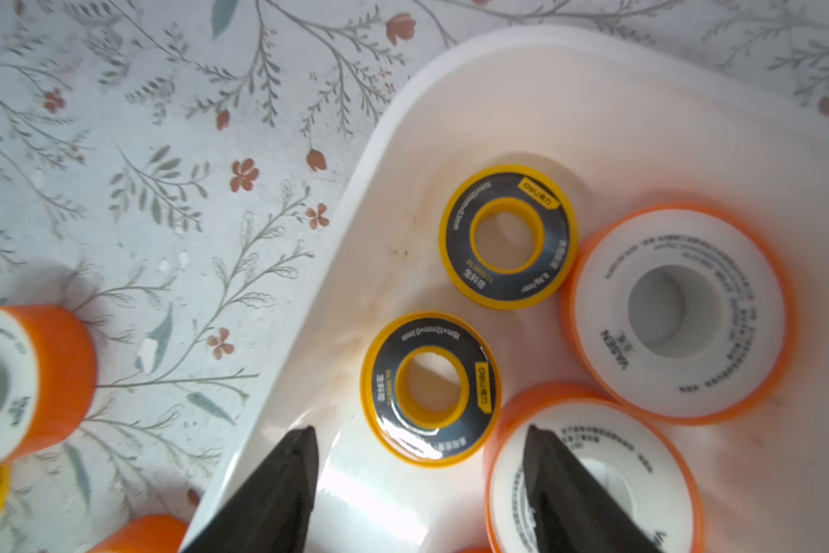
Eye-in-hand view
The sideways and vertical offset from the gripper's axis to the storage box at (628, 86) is 2.4 inches to the right and 3.2 inches up.
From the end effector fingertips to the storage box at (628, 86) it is 4.5 inches.
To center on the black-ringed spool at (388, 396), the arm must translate left.
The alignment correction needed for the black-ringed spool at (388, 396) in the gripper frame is 0.5 inches to the left and 1.0 inches down.
